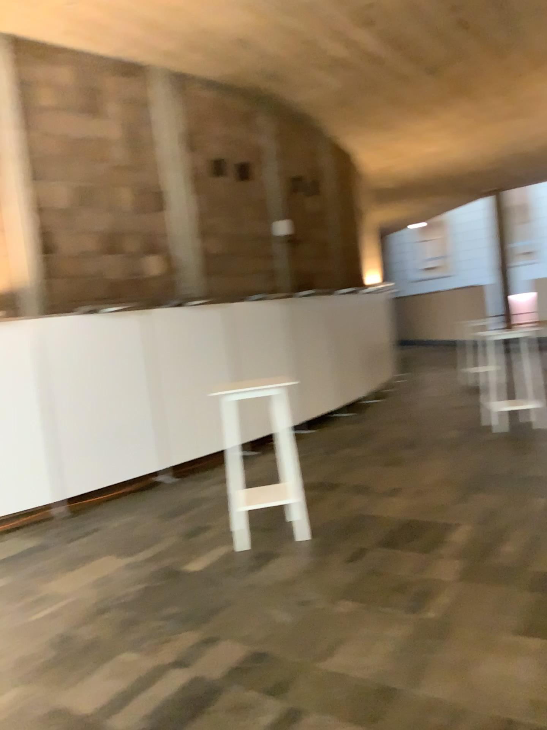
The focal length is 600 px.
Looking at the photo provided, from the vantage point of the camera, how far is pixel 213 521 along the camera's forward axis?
16.3 ft

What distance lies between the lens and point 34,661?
313 cm

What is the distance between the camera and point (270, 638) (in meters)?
3.06

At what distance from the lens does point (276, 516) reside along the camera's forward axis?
491 cm

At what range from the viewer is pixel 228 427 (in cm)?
423

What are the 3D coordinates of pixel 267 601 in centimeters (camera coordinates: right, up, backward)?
(-3, -141, -346)

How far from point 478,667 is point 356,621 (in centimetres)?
68

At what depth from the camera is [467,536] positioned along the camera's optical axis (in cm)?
405

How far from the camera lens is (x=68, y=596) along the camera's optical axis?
153 inches

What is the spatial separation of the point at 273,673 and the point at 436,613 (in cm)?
93

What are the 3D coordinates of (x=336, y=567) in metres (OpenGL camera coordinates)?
(0.40, -1.33, -3.81)

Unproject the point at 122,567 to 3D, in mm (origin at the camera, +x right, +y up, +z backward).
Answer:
(-1052, -1478, -4230)

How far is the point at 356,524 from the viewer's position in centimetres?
448

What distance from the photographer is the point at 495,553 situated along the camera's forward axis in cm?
376
